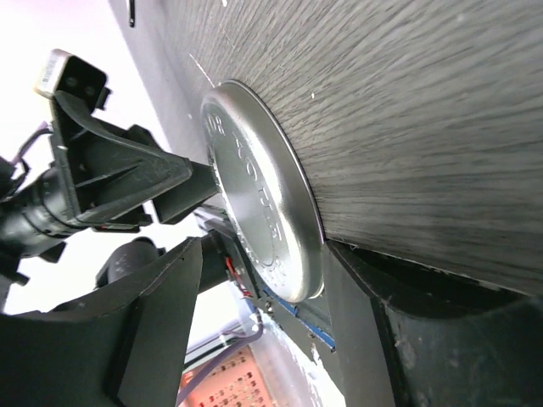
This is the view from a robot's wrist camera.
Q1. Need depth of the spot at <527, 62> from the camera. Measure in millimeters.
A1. 52

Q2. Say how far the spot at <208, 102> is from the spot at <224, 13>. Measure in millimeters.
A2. 49

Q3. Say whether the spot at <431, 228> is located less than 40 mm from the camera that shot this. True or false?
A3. False.

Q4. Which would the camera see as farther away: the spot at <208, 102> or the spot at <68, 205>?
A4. spot at <68, 205>

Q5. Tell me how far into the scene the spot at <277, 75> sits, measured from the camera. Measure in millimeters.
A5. 128

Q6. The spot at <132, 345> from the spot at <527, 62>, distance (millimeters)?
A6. 93

